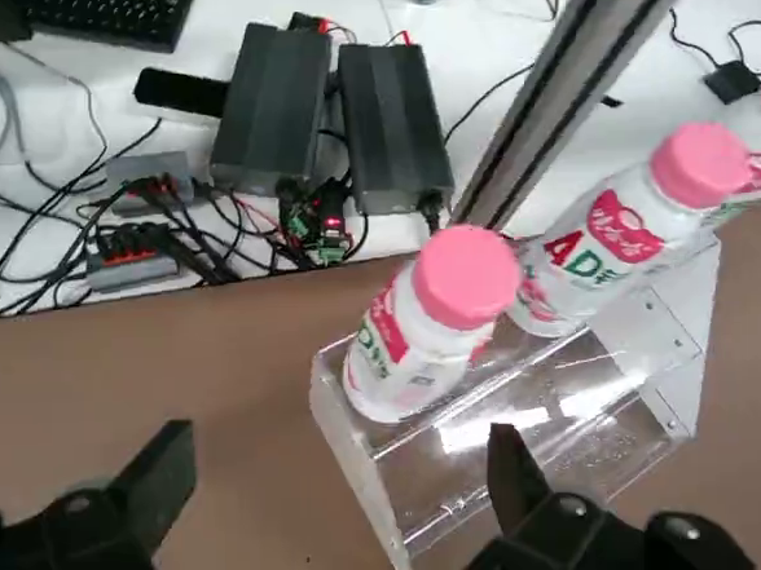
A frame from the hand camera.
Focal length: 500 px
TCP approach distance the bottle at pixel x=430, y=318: 5.0 cm
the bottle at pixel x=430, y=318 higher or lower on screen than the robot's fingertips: higher
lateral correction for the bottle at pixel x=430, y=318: 3.1 cm to the right
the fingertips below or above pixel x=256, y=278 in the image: below
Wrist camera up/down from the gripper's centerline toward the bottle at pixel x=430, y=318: up
